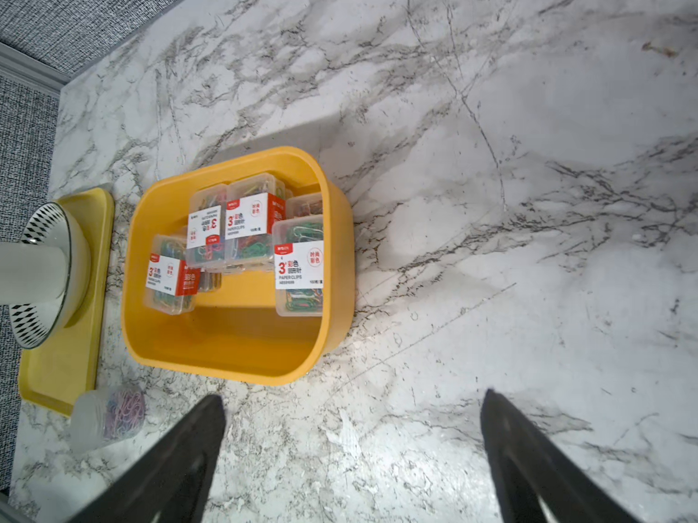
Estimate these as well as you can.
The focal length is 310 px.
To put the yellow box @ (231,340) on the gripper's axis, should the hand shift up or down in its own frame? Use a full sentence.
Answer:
For pointing at the yellow box @ (231,340), the required vertical shift in the gripper frame is down.
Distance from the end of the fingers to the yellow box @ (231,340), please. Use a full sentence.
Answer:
From the fingertips, the distance to the yellow box @ (231,340) comes to 25.9 centimetres.
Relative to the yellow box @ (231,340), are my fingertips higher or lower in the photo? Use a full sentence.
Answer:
The fingertips are lower in the photo.
